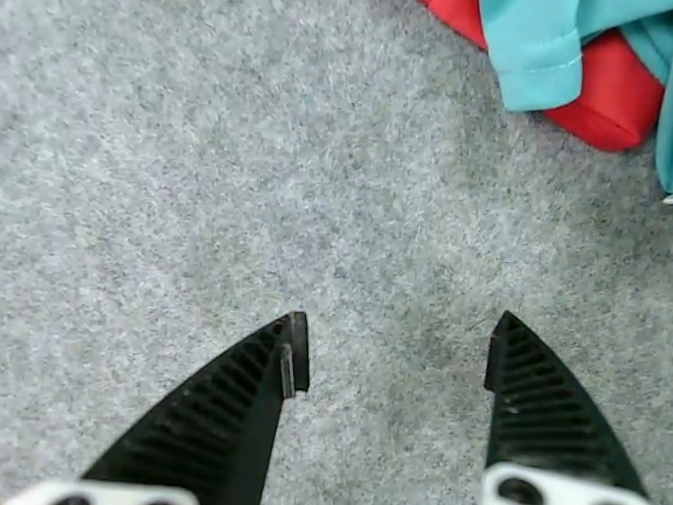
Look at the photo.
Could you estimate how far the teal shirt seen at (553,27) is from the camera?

121 millimetres

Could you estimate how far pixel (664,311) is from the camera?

184 millimetres

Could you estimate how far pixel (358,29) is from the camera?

164 millimetres

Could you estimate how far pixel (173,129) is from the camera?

170 millimetres

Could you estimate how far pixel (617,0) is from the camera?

129 millimetres

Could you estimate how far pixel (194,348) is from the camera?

186 millimetres

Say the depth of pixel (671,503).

200 millimetres

